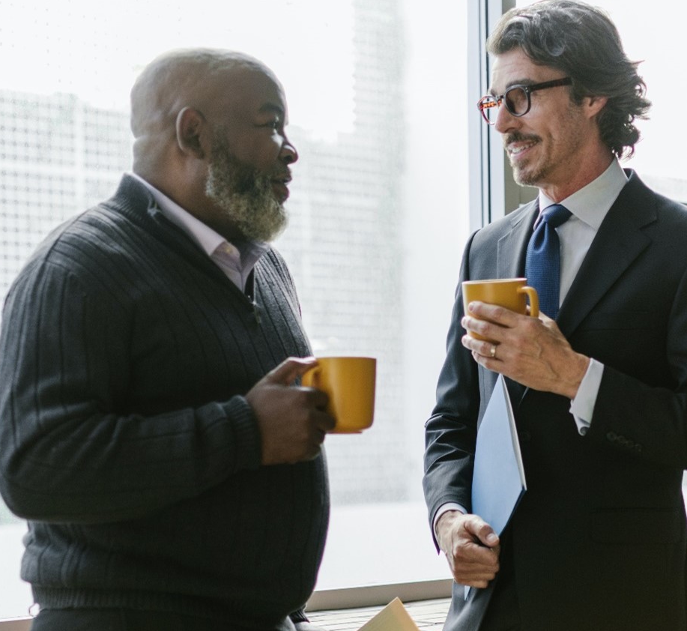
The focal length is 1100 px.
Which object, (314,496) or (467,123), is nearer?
(314,496)

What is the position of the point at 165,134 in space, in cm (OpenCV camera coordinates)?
(-25, -25, 153)

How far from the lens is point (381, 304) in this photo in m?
2.87

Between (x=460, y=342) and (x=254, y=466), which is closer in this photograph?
(x=254, y=466)

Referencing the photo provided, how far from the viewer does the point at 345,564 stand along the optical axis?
9.05 feet

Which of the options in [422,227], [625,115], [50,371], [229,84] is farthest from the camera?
[422,227]

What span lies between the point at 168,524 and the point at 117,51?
1.38 meters

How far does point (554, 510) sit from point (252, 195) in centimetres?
72

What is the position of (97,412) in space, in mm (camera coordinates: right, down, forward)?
(-285, 112, 1288)

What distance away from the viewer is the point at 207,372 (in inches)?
55.4

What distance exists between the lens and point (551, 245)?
1.91 metres

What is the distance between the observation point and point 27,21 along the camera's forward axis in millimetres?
2308

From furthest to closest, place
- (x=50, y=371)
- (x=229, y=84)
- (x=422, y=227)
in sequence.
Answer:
(x=422, y=227) → (x=229, y=84) → (x=50, y=371)

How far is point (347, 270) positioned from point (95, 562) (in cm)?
153

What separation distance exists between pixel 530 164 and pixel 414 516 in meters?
1.25

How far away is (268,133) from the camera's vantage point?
60.6 inches

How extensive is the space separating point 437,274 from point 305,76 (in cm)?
66

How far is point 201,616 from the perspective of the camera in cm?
139

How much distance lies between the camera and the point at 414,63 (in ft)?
9.68

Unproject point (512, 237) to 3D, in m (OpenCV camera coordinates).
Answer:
(0.31, -0.14, 2.02)

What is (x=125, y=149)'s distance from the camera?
2.45 metres

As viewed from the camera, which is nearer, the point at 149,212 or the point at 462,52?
the point at 149,212

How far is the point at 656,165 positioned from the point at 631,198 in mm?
1780
